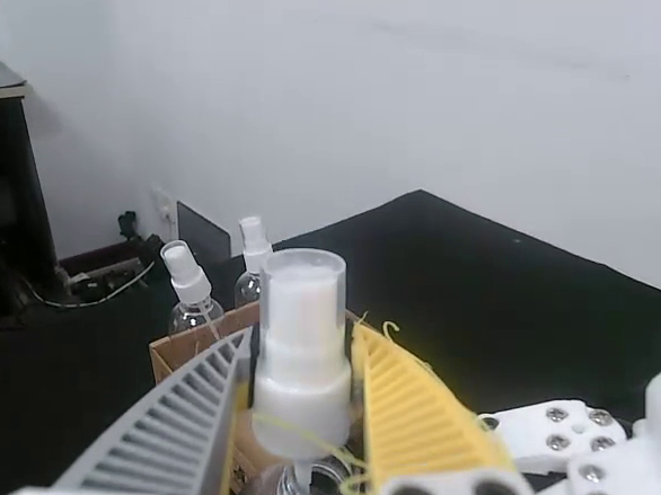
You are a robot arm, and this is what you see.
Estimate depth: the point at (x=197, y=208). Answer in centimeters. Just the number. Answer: 136.5
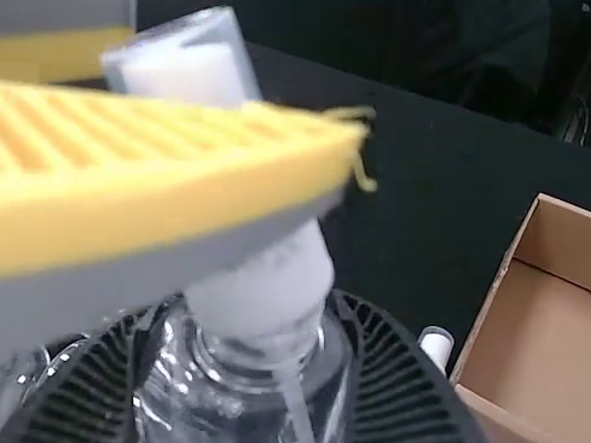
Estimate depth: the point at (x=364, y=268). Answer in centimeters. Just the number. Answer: 32.5
